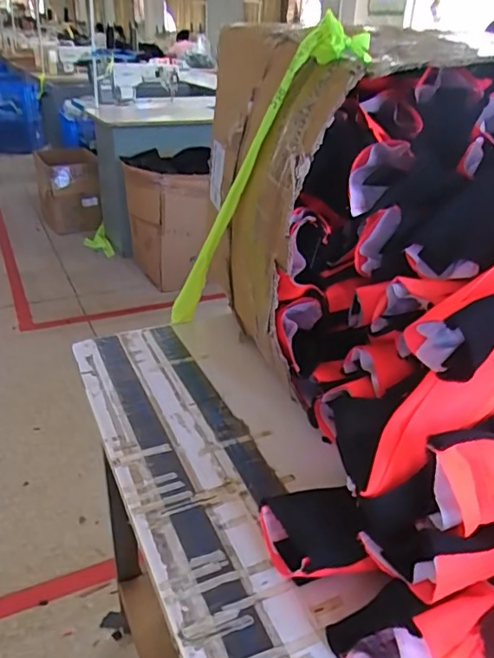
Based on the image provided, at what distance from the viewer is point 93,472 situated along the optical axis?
5.348ft

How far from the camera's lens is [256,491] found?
0.608 meters

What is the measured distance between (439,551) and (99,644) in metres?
1.028

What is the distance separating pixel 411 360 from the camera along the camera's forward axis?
0.634 m

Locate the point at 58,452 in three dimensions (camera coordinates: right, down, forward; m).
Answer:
(-0.599, 0.394, 1.692)

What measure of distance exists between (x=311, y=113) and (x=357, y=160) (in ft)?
0.285

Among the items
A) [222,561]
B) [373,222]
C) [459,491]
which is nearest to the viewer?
[459,491]

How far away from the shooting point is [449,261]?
2.092ft

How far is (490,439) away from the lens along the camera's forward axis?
43.5 centimetres

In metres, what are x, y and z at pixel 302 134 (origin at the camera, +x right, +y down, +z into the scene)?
(0.059, -0.205, 0.569)

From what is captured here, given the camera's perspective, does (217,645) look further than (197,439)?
No

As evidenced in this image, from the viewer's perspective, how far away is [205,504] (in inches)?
23.26

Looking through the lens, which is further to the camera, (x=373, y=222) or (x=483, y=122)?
(x=483, y=122)

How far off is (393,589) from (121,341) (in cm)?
57.1

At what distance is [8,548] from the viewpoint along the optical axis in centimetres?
135.1

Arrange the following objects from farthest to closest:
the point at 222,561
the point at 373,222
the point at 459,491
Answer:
the point at 373,222 → the point at 222,561 → the point at 459,491

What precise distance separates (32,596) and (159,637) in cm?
41.3

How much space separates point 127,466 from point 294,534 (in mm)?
220

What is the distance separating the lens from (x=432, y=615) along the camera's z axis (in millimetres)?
422

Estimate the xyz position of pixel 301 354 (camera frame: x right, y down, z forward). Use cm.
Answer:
(7.4, 3.4, 73.2)

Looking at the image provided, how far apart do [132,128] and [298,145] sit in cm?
228.9

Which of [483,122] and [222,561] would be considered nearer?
[222,561]

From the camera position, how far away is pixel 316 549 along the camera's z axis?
523 millimetres
